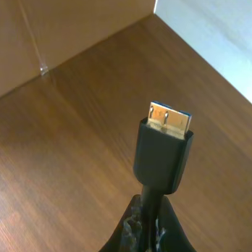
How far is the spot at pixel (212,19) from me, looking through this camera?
62.6 cm
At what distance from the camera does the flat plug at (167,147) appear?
7.9 cm
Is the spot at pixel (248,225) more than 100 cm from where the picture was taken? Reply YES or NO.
NO
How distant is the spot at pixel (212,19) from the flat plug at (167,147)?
66.6 cm
